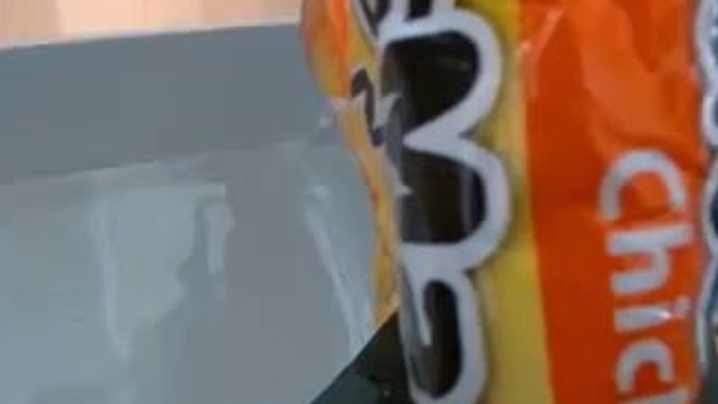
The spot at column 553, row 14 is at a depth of 51 millimetres.
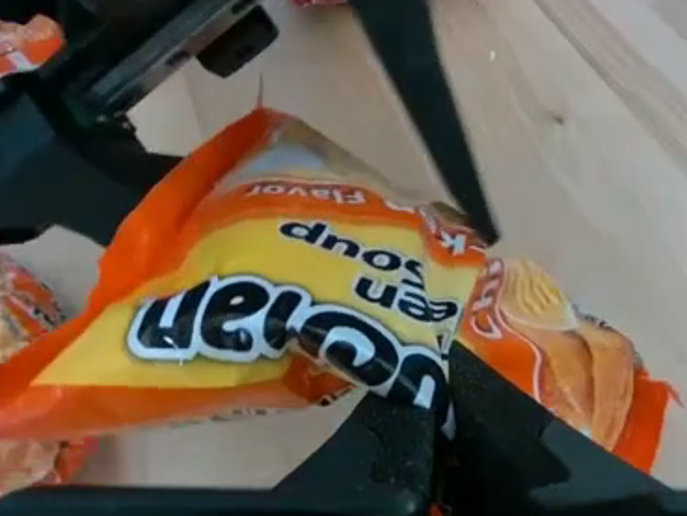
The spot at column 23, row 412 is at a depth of 94 millimetres.
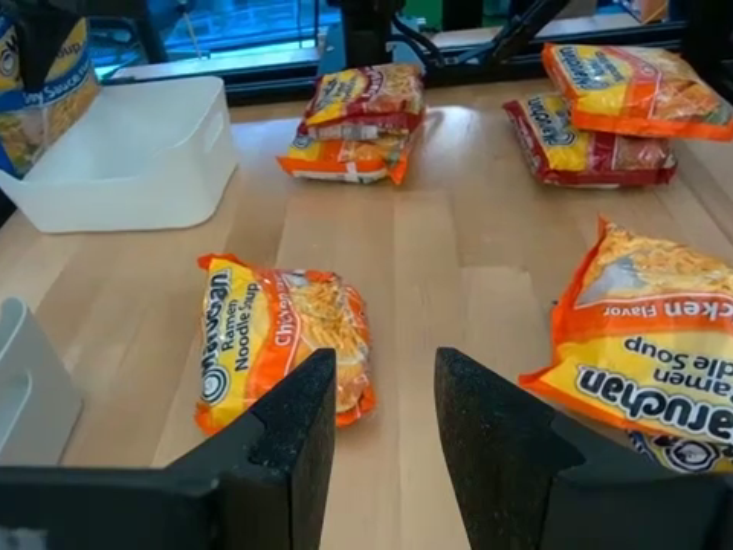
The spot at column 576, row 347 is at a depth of 257 millimetres.
